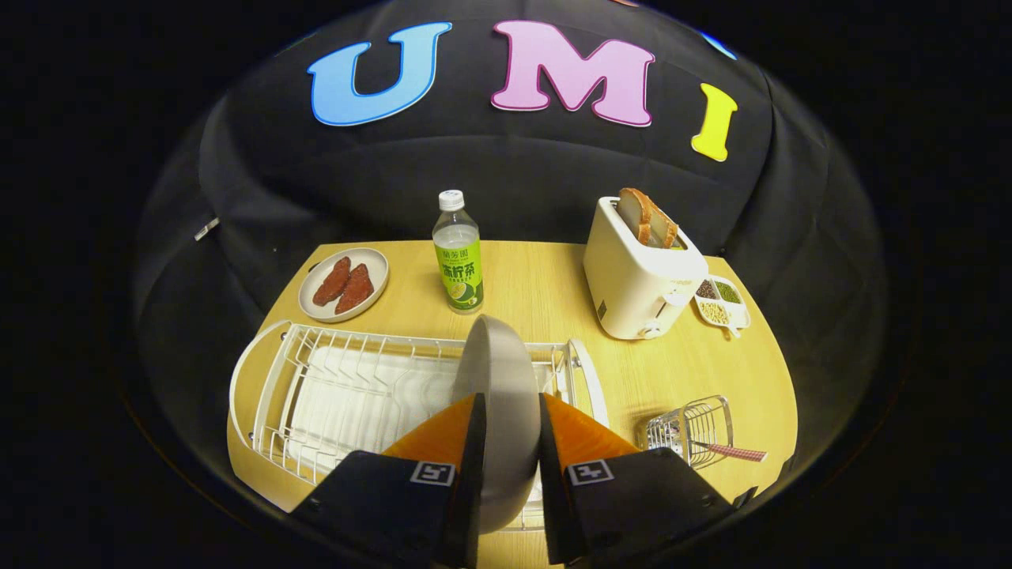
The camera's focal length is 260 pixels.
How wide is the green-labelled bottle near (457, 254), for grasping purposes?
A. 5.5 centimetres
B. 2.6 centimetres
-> A. 5.5 centimetres
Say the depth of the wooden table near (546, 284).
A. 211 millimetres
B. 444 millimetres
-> B. 444 millimetres
